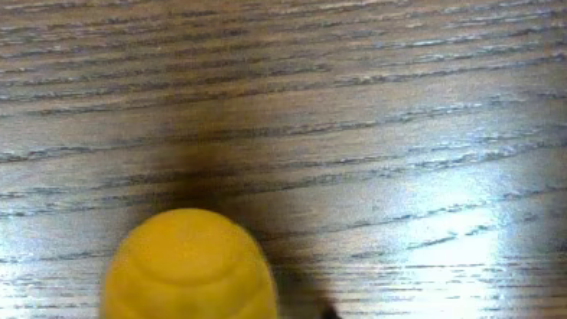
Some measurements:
### How far off is the handle at pixel (189, 293) from whoever took this picture?
61 millimetres.

### How far is the spot at pixel (153, 9) from me, looking through this camera?
67 millimetres.

### Can you measure the spot at pixel (58, 243) to the handle at pixel (189, 293)?
35 millimetres.

### I want the one farther from the camera, the spot at pixel (111, 296) or the spot at pixel (550, 233).
The spot at pixel (550, 233).

### please estimate depth for the spot at pixel (58, 243)
81 millimetres.

### Can you tell how far the spot at pixel (530, 285) is from the camera?
96 millimetres.

### Compute the depth of the spot at pixel (230, 88) in camera coordinates.
73 millimetres.

### Give the depth of the spot at pixel (521, 303) relative to the camera.
98 millimetres.

